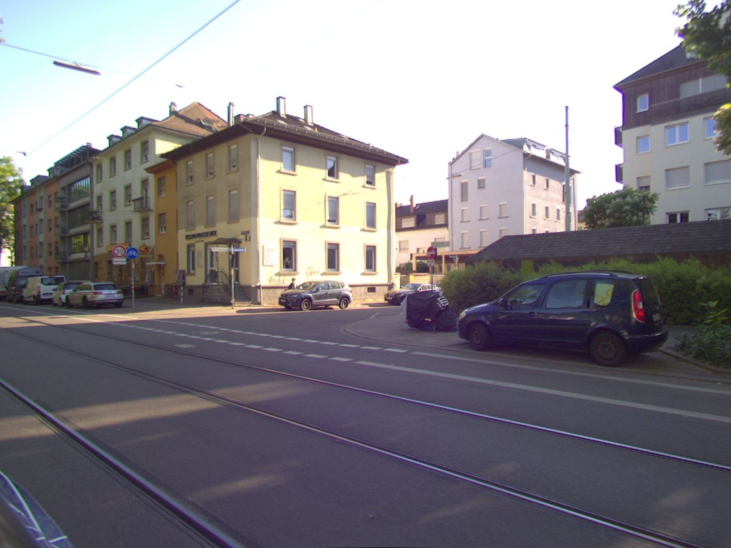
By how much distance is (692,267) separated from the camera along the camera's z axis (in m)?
11.3

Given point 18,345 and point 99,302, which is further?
point 99,302

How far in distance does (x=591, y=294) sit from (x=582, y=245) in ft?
24.6

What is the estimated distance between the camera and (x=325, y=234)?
97.0 ft

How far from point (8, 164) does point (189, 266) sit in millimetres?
54949

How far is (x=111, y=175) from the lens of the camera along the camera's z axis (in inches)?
1731

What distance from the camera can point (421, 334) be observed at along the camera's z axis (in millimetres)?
12323

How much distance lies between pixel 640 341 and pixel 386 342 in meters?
5.57

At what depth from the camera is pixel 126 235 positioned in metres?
41.3

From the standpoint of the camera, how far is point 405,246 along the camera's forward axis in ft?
187

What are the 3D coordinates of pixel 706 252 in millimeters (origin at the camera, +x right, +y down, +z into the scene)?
(9368, -575, 12174)

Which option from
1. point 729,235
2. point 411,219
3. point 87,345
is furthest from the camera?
point 411,219

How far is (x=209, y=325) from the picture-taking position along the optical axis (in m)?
16.0

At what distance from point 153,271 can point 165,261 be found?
236 cm

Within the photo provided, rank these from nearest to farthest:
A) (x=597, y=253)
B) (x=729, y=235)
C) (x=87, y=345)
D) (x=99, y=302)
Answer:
(x=87, y=345) → (x=729, y=235) → (x=597, y=253) → (x=99, y=302)

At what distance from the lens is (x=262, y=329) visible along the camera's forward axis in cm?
1484

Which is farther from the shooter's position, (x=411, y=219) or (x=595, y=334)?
(x=411, y=219)

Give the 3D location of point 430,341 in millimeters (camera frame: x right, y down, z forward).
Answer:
(1591, 1614, 11153)

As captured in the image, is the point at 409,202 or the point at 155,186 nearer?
the point at 155,186

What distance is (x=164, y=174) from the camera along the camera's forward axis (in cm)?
3554

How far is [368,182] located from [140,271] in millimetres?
20812

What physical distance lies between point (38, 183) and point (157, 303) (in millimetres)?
45585

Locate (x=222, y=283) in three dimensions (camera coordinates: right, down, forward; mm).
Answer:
(-8754, 581, 28289)
